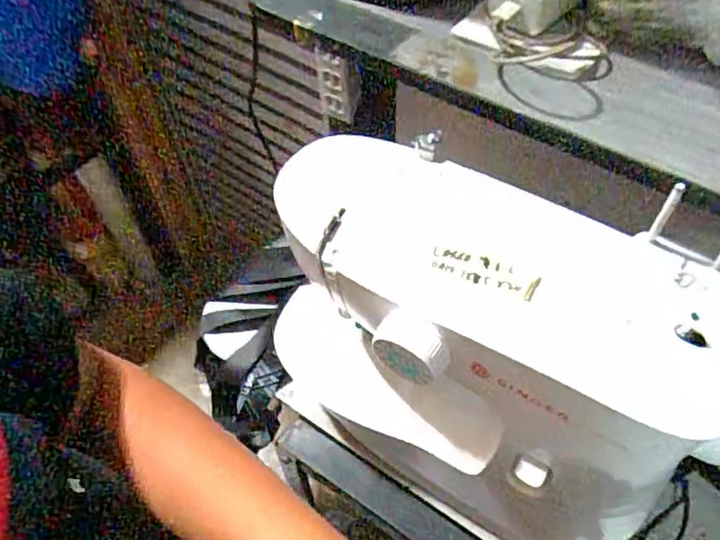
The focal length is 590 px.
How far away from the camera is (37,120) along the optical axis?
1.267m

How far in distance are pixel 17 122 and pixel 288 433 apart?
38.81 inches

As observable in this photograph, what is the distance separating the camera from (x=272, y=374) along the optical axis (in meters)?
0.603

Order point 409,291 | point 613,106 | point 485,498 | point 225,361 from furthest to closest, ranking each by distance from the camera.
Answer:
point 225,361 > point 485,498 > point 613,106 > point 409,291

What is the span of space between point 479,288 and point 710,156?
0.183 meters

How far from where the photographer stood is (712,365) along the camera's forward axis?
0.306 m

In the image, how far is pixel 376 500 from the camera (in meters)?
0.580

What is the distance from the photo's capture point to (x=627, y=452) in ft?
1.084

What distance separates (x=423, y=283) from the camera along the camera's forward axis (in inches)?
14.15

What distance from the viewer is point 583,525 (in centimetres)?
41.0

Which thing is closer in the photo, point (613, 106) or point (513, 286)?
point (513, 286)

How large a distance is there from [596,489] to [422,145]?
26.0cm

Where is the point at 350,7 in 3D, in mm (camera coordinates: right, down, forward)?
(-6, -205, 480)

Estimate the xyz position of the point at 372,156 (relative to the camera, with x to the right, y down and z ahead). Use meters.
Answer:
(0.010, -0.080, 0.425)

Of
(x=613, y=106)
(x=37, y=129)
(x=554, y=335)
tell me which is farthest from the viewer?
(x=37, y=129)

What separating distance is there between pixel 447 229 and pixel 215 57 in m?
0.288

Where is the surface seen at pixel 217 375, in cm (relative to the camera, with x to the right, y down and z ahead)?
(-15.2, 11.6, 64.0)

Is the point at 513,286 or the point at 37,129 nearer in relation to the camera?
the point at 513,286

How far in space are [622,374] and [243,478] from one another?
22.0cm

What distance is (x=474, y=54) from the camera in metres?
0.443

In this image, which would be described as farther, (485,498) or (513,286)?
(485,498)

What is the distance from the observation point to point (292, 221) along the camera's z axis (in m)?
0.402

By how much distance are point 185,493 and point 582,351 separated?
234 millimetres
